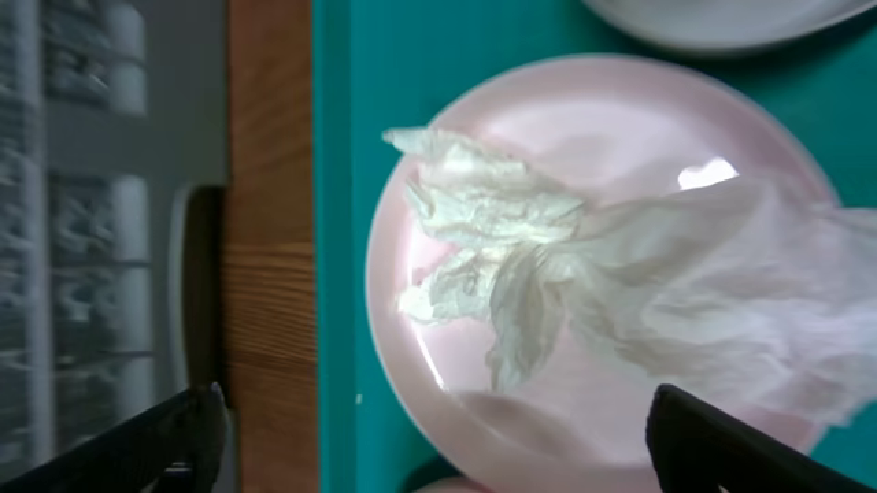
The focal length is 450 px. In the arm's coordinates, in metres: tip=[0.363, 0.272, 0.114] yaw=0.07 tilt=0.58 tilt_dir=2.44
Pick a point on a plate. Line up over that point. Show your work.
Plate: pixel (625, 125)
Spot straight below the gripper: (536, 323)
Gap right in the picture ~ 0.032 m
Gap up in the picture ~ 0.081 m
Picture right, in the arm's axes = (cos(yaw), sin(yaw)) = (cos(0.07), sin(0.07)) = (0.998, 0.070)
Picture up, in the arm's axes = (-sin(yaw), cos(yaw)) = (-0.070, 0.998)
Move = gap right * picture right + gap up * picture up = 0.032 * (0.998, 0.070) + 0.081 * (-0.070, 0.998) = (0.026, 0.083) m
Target = tip + move = (0.363, 0.272) + (0.026, 0.083) = (0.389, 0.355) m
Distance to move = sqrt(0.026**2 + 0.083**2) = 0.087 m
Lined up before the move (within 0.02 m)? 0.087 >= 0.02, so no
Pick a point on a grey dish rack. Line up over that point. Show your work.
Grey dish rack: pixel (114, 62)
Spot straight below the gripper: (536, 323)
Gap right in the picture ~ -0.231 m
Gap up in the picture ~ 0.133 m
Picture right, in the arm's axes = (cos(yaw), sin(yaw)) = (cos(0.07), sin(0.07)) = (0.998, 0.070)
Picture up, in the arm's axes = (-sin(yaw), cos(yaw)) = (-0.070, 0.998)
Move = gap right * picture right + gap up * picture up = -0.231 * (0.998, 0.070) + 0.133 * (-0.070, 0.998) = (-0.240, 0.117) m
Target = tip + move = (0.363, 0.272) + (-0.240, 0.117) = (0.123, 0.389) m
Distance to move = sqrt((-0.240)**2 + 0.117**2) = 0.267 m
Lined up before the move (within 0.02 m)? 0.267 >= 0.02, so no
